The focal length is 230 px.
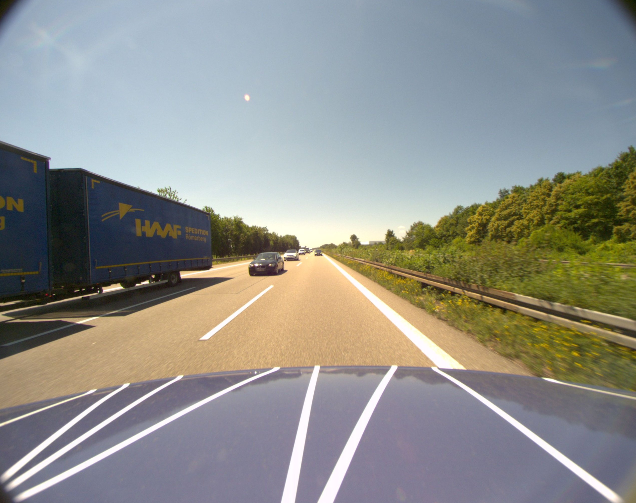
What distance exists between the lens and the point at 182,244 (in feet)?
36.4

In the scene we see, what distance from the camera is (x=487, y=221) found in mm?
51635

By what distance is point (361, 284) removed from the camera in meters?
10.1

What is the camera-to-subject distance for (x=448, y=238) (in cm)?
6325

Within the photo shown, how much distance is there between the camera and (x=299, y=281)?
11620 millimetres

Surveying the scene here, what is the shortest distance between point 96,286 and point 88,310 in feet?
3.43

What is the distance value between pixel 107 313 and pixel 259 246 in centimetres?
5893

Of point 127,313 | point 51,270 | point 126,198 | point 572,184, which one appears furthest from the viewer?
point 572,184

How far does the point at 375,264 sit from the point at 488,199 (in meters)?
67.9

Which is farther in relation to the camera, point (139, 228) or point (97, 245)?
point (139, 228)

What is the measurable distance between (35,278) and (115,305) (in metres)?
2.66

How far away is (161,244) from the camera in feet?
31.2

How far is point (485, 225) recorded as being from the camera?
2079 inches

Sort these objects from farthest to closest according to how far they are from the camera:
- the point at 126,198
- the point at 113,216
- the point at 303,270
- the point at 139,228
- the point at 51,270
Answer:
the point at 303,270
the point at 139,228
the point at 126,198
the point at 113,216
the point at 51,270

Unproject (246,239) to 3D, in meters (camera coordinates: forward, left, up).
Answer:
(55.98, 17.56, 3.00)

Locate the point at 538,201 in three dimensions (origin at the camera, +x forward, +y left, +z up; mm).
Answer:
(38172, -36727, 8306)

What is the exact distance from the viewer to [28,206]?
514cm

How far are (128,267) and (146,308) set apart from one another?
6.31 feet

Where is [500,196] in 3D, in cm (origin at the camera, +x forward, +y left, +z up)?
(5040, -4024, 1202)

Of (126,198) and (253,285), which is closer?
(126,198)

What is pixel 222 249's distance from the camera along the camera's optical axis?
46.0m

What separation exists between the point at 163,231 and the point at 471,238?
2387 inches

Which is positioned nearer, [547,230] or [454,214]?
[547,230]
